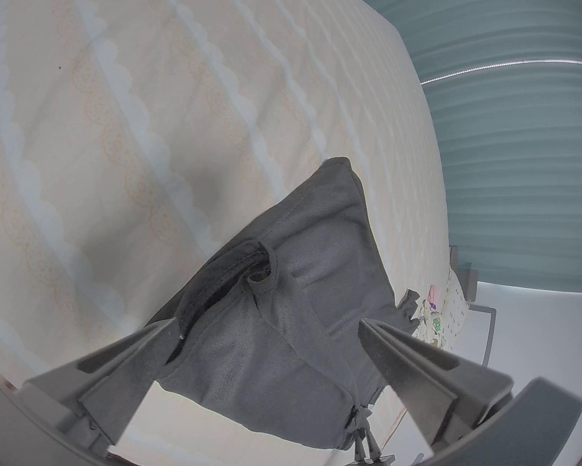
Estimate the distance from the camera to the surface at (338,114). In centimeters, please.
Estimated at 22.7 cm.

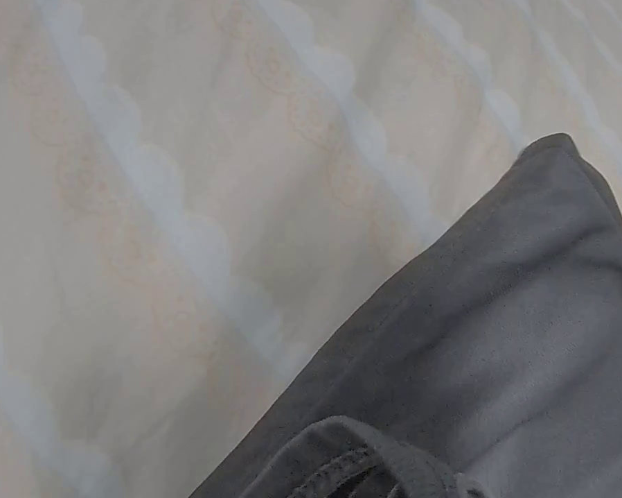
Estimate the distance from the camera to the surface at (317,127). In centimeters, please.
Estimated at 14.2 cm.

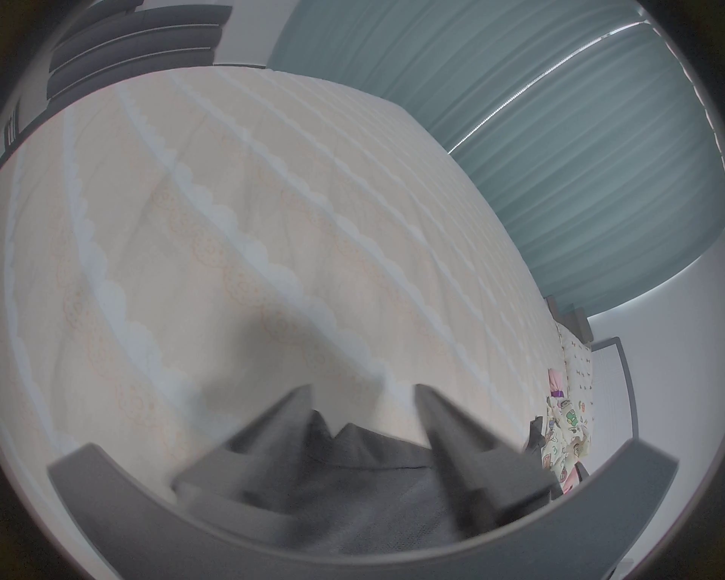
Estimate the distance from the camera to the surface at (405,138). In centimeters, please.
Estimated at 42.6 cm.

